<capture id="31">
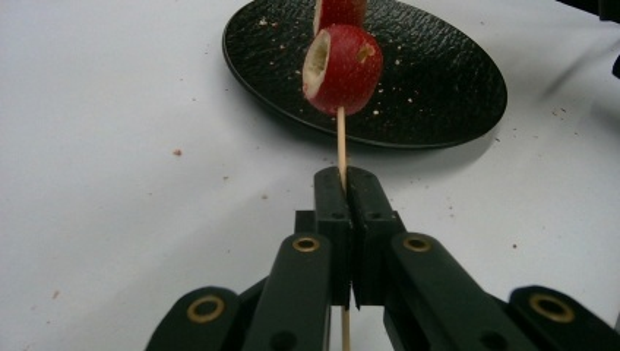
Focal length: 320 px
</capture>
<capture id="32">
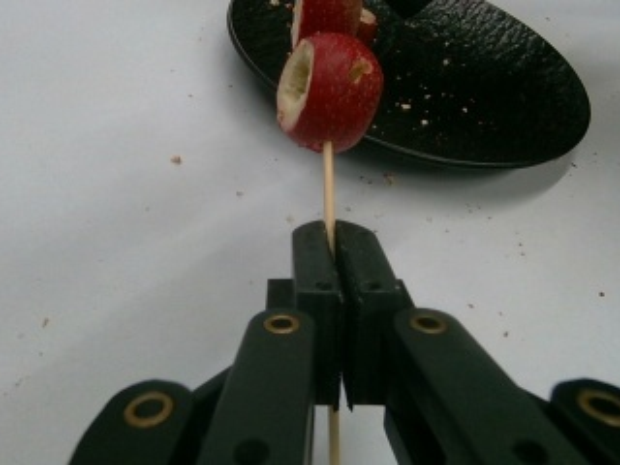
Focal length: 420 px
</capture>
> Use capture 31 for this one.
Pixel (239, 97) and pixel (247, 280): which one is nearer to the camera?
pixel (247, 280)
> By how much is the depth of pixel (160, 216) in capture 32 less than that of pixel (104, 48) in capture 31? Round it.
3 inches
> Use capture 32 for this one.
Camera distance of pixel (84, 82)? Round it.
about 8 inches
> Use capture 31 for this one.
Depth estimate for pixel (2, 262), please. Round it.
about 5 inches
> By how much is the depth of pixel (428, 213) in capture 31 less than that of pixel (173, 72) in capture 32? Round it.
2 inches
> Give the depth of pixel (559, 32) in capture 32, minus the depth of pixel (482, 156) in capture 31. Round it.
6 inches
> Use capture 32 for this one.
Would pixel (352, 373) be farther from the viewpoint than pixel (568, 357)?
no
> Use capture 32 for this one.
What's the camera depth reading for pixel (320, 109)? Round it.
about 4 inches
